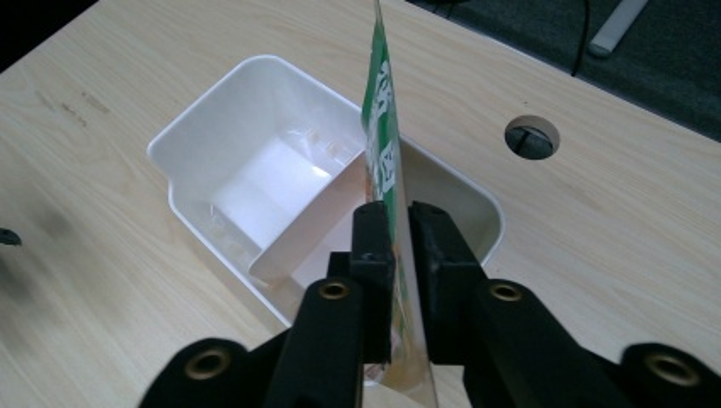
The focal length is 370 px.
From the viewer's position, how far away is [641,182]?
12.39 inches

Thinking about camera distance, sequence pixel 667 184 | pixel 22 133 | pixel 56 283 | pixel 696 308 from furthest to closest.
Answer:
pixel 22 133
pixel 56 283
pixel 667 184
pixel 696 308

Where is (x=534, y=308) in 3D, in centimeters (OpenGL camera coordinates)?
(3.0, -1.8, -6.3)

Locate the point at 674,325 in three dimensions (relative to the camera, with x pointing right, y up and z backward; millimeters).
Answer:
(232, -90, -271)

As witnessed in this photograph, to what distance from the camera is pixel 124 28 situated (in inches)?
17.99

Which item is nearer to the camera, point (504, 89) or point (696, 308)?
point (696, 308)

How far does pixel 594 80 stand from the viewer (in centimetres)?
115.1

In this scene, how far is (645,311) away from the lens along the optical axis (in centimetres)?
27.6

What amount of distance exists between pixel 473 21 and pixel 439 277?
143.7 cm

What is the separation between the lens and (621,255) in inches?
11.55

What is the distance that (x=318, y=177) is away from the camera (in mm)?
346

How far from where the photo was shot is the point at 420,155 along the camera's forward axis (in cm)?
24.5

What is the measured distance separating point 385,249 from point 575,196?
29.7cm

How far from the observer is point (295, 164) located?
0.354 meters

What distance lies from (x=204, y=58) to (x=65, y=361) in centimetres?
32.7

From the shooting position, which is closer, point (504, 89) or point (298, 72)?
point (298, 72)

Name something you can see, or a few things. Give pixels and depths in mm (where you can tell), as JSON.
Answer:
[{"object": "green pouch", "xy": [383, 109]}, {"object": "white tub", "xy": [211, 109], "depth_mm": 293}]

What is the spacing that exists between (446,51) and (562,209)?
202 millimetres
